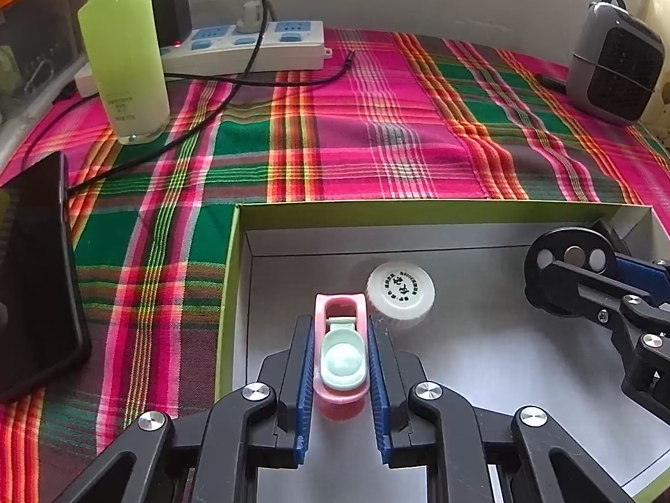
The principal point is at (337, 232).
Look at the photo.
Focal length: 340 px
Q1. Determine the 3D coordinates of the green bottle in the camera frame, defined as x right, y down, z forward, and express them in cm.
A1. -12.9, -11.9, 14.9

